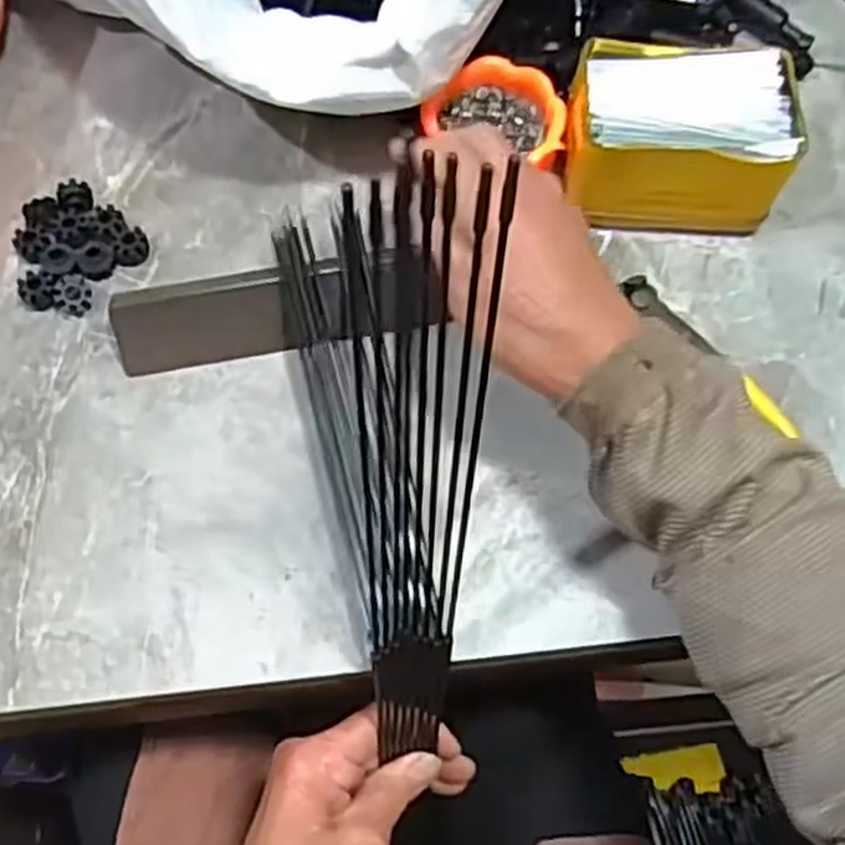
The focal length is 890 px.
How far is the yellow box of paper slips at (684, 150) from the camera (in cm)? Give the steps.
Edge pixels: (567, 138), (806, 138)
Physical size ≈ 12.7 cm
Size in the image = 806 - 567 = 239 px
Distance from the camera = focal length × physical size / size in the image = 890 × 12.7 / 239 = 47.3 cm
